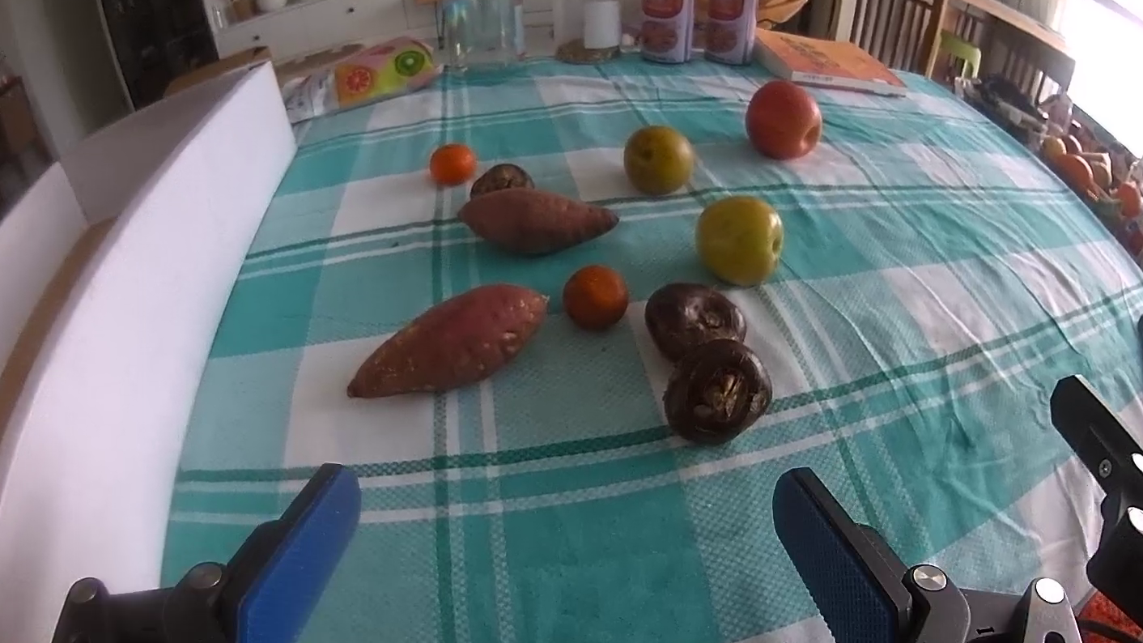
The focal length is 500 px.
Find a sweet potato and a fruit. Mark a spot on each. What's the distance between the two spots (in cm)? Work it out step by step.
Sweet potato: at (473, 333), depth: about 21.3 cm
Fruit: at (738, 230), depth: about 24.8 cm
Difference in the image plane: about 14.1 cm
Depth difference = 24.8 - 21.3 = 3.5 cm
Distance = sqrt(difference in the image plane^2 + depth difference^2) = sqrt(14.1^2 + 3.5^2) = 14.5 cm
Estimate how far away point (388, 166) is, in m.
0.381
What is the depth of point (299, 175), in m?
0.384
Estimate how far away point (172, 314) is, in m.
0.212
